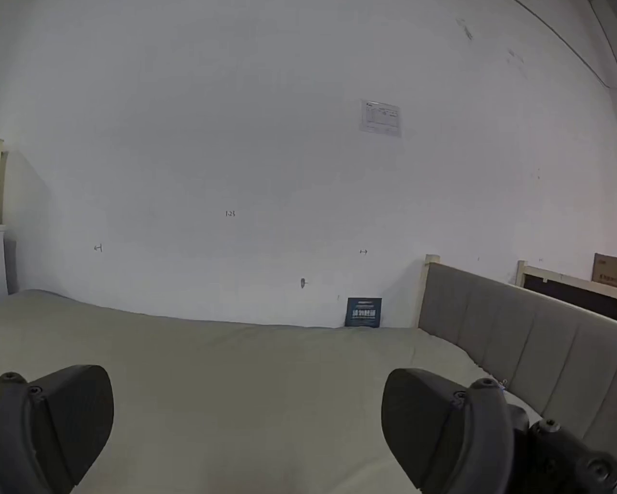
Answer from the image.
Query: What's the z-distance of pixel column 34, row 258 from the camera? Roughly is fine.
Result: Roughly 93cm from the viewpoint.
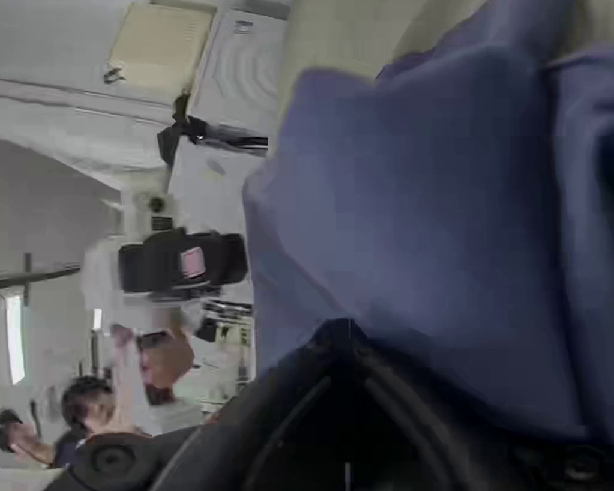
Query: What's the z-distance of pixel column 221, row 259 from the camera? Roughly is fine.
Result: Roughly 24cm from the viewpoint.
